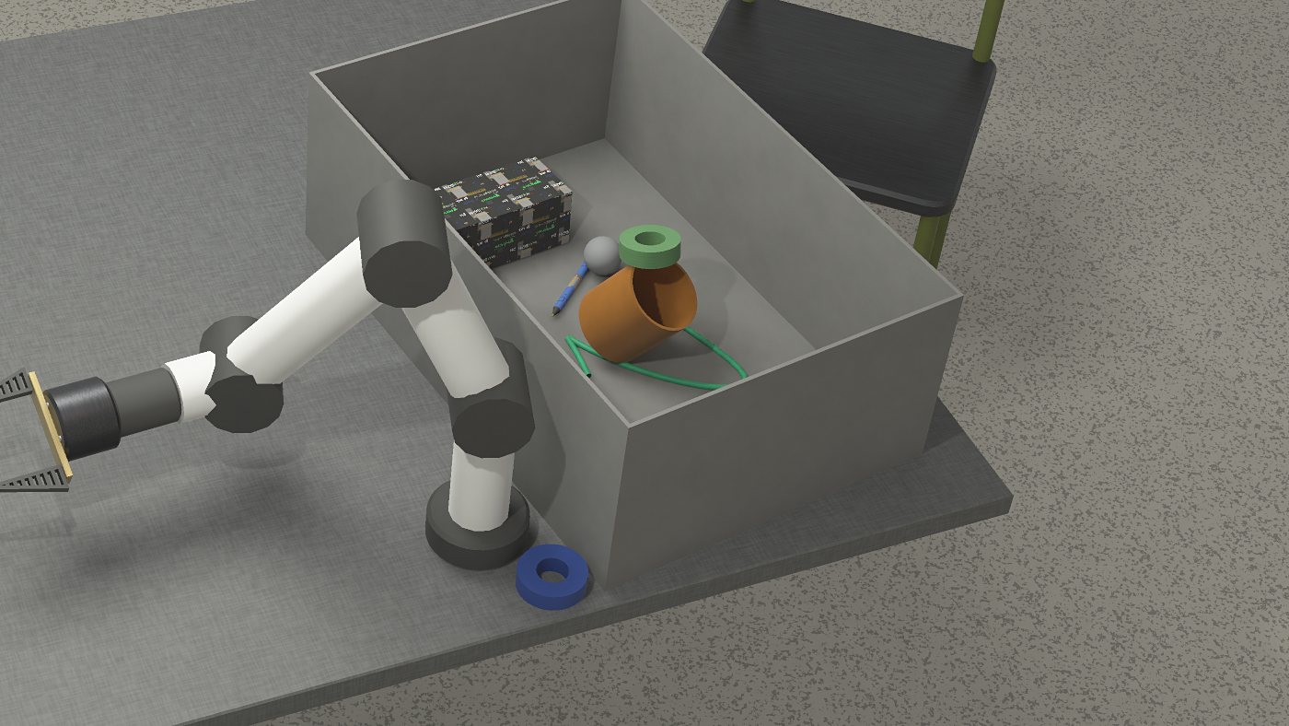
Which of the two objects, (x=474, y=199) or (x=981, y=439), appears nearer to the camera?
(x=474, y=199)

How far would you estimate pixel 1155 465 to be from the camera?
3.804 m

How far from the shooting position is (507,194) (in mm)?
2635

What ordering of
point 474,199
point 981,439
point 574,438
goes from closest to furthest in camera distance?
1. point 574,438
2. point 474,199
3. point 981,439

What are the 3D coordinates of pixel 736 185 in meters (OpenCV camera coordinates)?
(0.100, -0.194, 2.642)

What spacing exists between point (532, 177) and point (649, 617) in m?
0.980

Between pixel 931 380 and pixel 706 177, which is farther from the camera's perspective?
pixel 706 177

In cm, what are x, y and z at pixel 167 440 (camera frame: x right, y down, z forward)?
(-47.7, 7.8, 240.8)

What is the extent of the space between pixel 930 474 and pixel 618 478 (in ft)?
1.373

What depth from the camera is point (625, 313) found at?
2482 millimetres

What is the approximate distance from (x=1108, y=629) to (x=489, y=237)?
135.6 cm

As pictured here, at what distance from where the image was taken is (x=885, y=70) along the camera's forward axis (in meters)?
3.717

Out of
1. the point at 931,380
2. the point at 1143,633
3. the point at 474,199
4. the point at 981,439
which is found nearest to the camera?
the point at 931,380

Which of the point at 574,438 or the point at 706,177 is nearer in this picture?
the point at 574,438

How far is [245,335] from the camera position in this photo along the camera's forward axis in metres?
2.246

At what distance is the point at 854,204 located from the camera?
2466 millimetres

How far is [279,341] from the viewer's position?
2202 millimetres

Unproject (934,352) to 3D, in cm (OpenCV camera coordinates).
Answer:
(29.0, -1.1, 240.3)

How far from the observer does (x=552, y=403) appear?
2288 mm

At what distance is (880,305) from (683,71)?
0.372 m

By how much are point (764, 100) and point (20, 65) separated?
1.209m

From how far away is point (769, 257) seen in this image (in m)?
2.633

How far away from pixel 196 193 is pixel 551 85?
416mm
